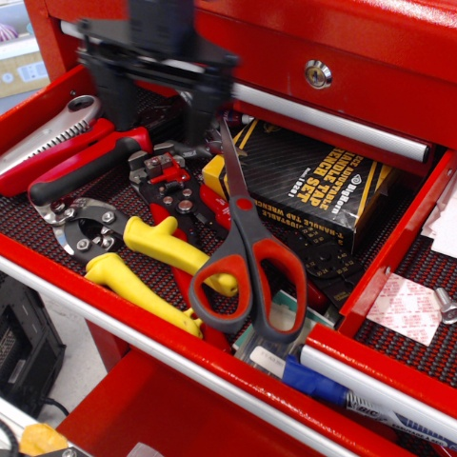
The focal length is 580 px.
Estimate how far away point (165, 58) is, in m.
0.34
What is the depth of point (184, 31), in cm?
34.3
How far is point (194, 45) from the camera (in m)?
0.35
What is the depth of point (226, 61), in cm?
34.0
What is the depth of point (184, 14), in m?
0.34
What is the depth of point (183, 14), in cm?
33.4
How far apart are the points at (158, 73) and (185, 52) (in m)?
0.03
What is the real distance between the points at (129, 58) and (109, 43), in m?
0.02
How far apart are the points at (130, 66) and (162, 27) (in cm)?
4.4
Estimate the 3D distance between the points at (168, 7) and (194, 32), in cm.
4.2
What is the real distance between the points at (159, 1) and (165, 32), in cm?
1.8
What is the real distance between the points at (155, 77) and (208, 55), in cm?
4.0
